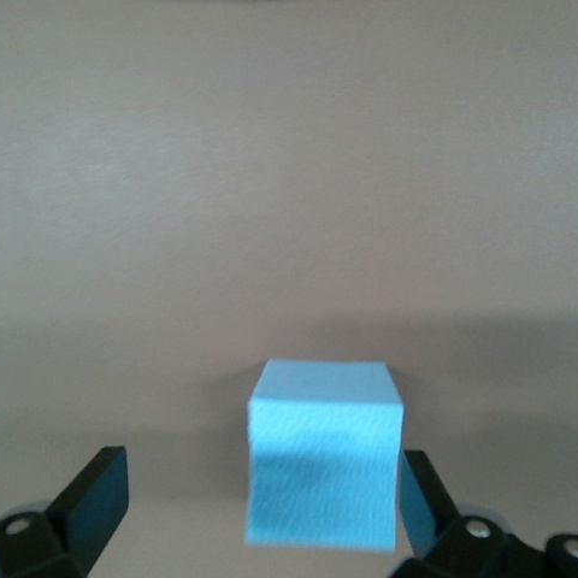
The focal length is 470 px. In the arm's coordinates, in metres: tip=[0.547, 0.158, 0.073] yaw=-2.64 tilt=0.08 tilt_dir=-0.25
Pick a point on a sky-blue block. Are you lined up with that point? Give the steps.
Sky-blue block: at (324, 418)
Spot straight below the gripper: (272, 447)
Gap right in the picture ≈ 0.020 m
Gap up in the picture ≈ 0.011 m
Picture right, in the arm's axes = (cos(yaw), sin(yaw)) = (cos(-2.64), sin(-2.64)) = (-0.877, -0.481)
Picture up, in the arm's axes = (-sin(yaw), cos(yaw)) = (0.481, -0.877)
Move = gap right · picture right + gap up · picture up = 0.020 · (-0.877, -0.481) + 0.011 · (0.481, -0.877) = (-0.012, -0.019) m
Goal = tip + move = (0.547, 0.158) + (-0.012, -0.019) = (0.535, 0.139) m
Distance to move = √((-0.012)² + (-0.019)²) = 0.022 m
Lined up (within 0.02 m)? 0.022 ≥ 0.02, so no
